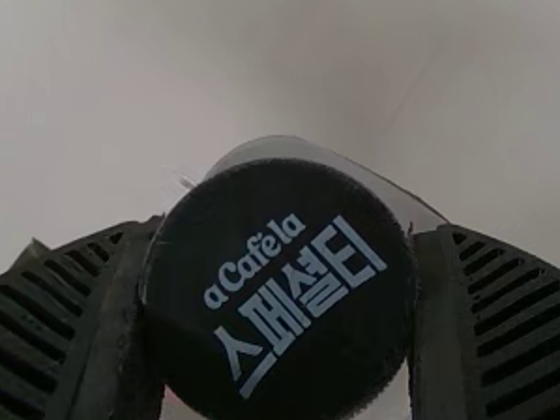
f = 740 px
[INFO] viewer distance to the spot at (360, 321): 0.095 meters.
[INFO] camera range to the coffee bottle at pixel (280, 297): 0.096 meters.
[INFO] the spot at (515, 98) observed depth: 0.325 meters.
